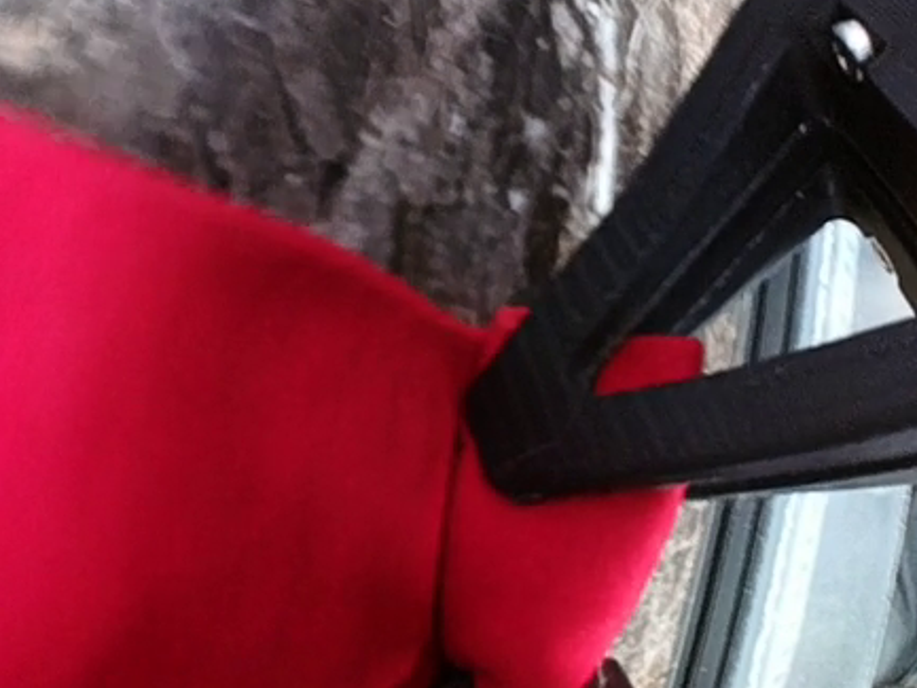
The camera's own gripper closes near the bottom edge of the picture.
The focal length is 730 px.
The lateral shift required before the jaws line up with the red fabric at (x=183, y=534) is 3 centimetres left.
